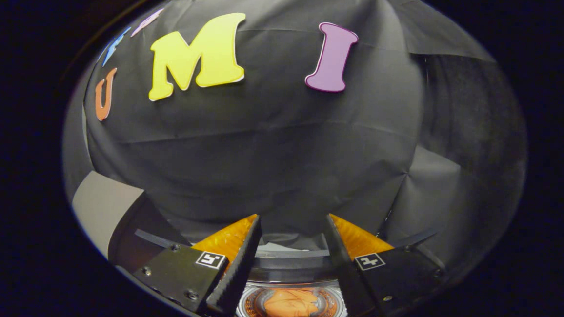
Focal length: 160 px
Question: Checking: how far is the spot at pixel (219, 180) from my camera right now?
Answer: 47.4 cm

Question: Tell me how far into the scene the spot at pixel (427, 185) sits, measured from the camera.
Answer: 32.8 cm

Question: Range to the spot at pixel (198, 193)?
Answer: 50.2 cm

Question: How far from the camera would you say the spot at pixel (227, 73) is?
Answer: 31.5 cm

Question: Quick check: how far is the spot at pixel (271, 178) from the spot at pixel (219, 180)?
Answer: 17.2 cm

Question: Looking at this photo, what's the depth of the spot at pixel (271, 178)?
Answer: 46.4 cm

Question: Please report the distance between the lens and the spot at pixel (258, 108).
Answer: 36.6 cm

